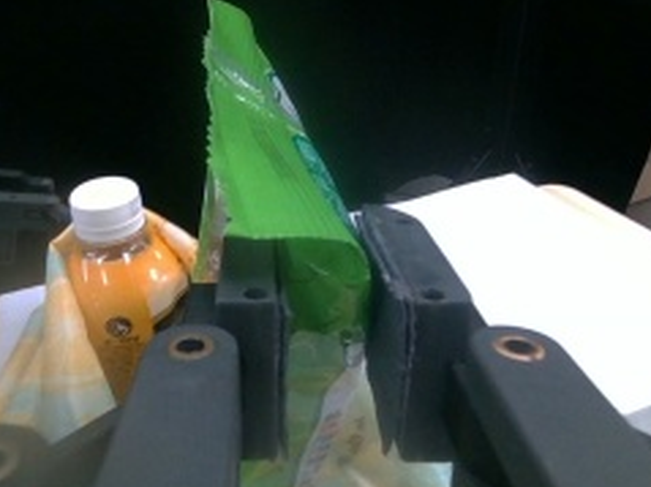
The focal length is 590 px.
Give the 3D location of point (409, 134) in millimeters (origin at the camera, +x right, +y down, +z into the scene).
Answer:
(216, -284, 1557)

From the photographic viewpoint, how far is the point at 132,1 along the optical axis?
1.110 meters

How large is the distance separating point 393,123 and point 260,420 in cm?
148.7

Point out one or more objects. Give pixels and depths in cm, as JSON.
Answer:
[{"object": "packet", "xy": [276, 183], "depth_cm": 9.2}]

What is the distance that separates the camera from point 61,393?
22.0 cm

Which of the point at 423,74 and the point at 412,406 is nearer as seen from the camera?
the point at 412,406

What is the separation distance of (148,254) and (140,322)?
30 millimetres

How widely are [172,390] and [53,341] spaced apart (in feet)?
0.645

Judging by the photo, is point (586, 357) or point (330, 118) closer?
point (586, 357)

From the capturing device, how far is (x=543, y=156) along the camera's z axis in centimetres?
150.0

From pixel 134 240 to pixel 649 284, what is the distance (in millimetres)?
389

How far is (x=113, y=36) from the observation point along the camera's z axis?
1.119 metres

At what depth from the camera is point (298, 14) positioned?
1.280 m

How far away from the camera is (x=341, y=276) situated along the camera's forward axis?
9.0 cm

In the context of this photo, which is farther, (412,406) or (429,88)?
(429,88)

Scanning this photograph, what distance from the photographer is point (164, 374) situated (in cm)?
6.5

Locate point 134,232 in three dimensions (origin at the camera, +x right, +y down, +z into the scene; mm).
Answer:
(-83, -5, 251)

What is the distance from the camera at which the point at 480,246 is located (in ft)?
1.690
